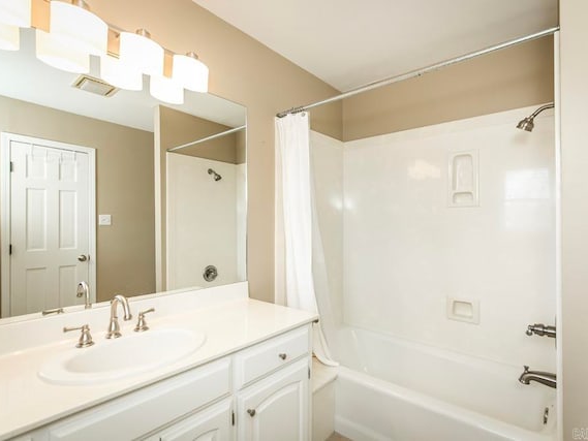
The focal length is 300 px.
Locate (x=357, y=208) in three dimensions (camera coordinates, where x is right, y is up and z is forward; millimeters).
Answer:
(555, 108, 2556)

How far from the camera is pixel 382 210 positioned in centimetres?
240

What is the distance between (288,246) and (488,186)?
1.39 metres

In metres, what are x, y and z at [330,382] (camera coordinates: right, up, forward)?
(0.22, -0.98, 1.77)

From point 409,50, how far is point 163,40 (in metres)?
1.54

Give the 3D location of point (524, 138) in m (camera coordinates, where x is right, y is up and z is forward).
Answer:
(1.44, 0.51, 1.78)

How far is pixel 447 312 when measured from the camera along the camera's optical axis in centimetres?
208

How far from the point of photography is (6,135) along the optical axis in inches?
44.5

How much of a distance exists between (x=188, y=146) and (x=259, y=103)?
1.91 feet

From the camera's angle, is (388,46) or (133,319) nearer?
(133,319)

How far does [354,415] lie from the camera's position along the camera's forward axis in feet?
5.74

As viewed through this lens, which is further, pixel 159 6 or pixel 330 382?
pixel 330 382

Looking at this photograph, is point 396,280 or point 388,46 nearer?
point 388,46

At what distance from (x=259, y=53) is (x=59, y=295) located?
5.68 ft

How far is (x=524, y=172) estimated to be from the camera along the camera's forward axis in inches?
70.1

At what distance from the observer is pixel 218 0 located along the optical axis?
1592 mm

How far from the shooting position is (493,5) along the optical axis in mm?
1543

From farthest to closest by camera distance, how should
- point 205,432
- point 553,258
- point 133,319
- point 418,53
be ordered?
point 418,53
point 553,258
point 133,319
point 205,432

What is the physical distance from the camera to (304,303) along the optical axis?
186cm

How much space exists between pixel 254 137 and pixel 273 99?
0.34 metres

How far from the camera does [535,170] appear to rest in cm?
174

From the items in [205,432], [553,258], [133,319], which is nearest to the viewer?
[205,432]

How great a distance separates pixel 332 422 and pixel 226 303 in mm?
994
